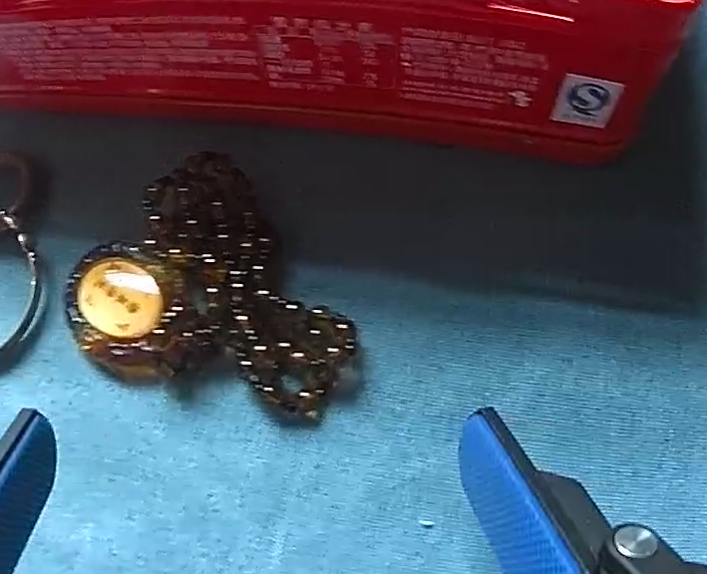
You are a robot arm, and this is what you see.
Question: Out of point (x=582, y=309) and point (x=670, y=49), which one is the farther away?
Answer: Point (x=582, y=309) is deeper.

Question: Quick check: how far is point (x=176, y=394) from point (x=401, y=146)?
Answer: About 9.2 centimetres, straight-line.

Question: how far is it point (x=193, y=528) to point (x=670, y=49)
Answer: 16.0 centimetres or so.

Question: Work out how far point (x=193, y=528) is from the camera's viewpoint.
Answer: 14.0 centimetres from the camera.

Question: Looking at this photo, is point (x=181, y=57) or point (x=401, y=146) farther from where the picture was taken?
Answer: point (x=401, y=146)

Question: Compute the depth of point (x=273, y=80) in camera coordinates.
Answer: Its depth is about 15.3 centimetres.

